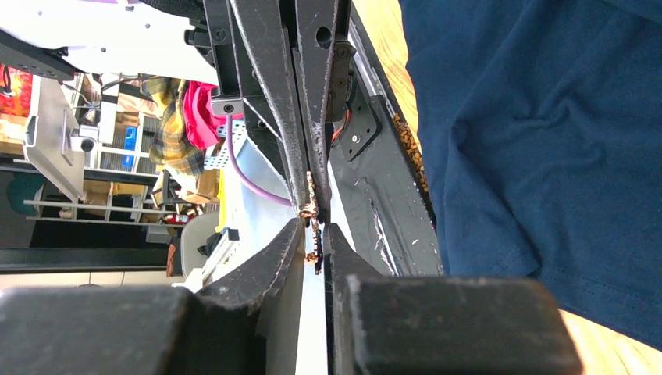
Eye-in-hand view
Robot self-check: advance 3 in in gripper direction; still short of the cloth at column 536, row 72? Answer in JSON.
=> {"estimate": true}
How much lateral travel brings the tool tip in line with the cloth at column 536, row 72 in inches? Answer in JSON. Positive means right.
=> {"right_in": 6.4}
